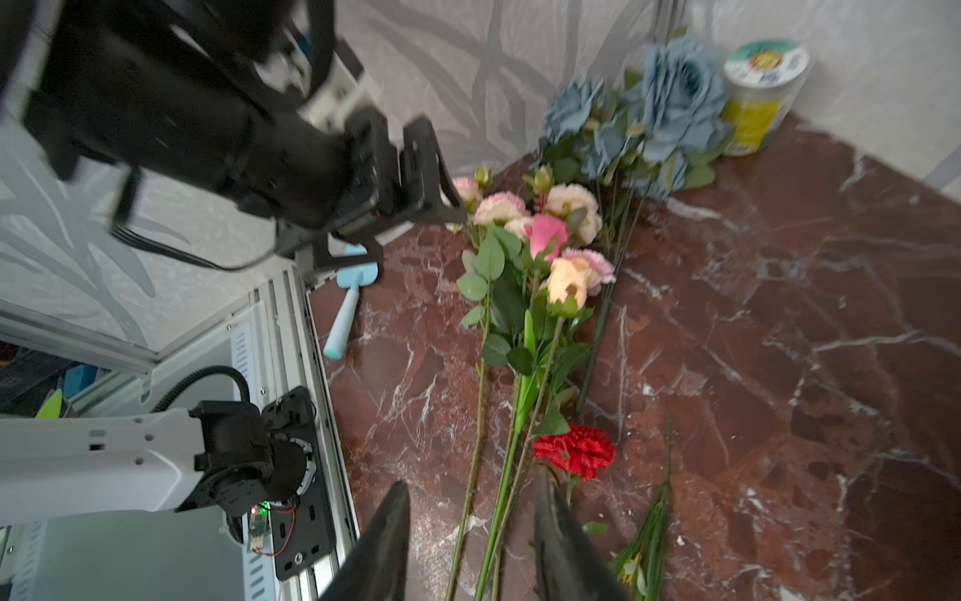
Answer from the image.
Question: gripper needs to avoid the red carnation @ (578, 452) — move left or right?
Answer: left

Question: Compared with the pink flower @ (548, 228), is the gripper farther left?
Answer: yep

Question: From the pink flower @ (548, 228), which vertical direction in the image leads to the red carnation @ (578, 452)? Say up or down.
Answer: down

